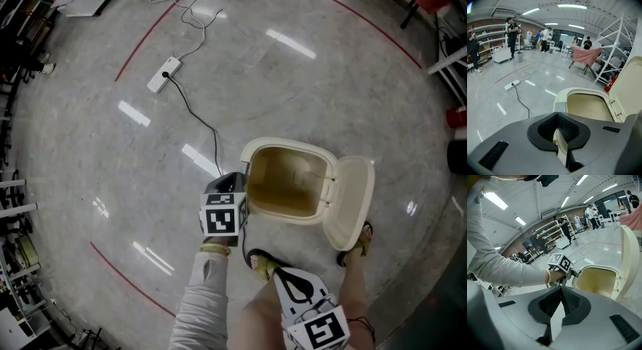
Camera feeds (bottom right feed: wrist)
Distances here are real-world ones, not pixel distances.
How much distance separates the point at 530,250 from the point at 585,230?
4.78 m

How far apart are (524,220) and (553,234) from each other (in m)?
2.36

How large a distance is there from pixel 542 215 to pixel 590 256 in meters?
4.20

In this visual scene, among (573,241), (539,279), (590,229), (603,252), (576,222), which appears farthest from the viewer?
(576,222)

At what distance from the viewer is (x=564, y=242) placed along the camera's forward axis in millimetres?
2148

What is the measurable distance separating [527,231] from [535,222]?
3.118 feet

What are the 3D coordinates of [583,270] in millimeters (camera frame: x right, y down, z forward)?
(205, 62, 334)

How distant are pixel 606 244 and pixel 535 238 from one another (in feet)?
9.63

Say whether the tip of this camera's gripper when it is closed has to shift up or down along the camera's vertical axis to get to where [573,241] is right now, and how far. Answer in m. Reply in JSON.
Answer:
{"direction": "up", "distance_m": 0.787}

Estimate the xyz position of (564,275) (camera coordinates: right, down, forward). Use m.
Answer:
(0.049, 0.065, 0.240)

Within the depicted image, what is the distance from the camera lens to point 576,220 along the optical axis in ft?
11.31

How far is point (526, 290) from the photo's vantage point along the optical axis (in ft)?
4.20

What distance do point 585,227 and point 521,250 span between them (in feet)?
20.28

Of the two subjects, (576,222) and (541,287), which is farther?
(576,222)

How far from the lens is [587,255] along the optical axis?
99.1 centimetres

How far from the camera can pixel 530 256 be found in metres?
4.43

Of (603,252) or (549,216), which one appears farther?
(549,216)

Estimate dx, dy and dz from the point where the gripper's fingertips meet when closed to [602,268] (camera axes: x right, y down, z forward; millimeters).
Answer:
(283, -10, 131)

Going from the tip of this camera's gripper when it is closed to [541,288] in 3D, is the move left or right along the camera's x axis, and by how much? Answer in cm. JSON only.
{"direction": "left", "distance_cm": 29.9}

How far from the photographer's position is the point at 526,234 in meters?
3.81

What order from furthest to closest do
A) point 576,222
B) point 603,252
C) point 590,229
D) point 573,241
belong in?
point 576,222 > point 590,229 > point 573,241 > point 603,252

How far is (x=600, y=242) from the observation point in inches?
41.96

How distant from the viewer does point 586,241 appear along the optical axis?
5.186 ft

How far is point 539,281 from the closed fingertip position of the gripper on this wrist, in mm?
111

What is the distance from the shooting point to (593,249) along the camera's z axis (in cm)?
103.0

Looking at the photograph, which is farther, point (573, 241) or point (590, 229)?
point (590, 229)

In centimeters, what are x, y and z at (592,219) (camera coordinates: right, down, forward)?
(217.7, -259.2, 203.2)
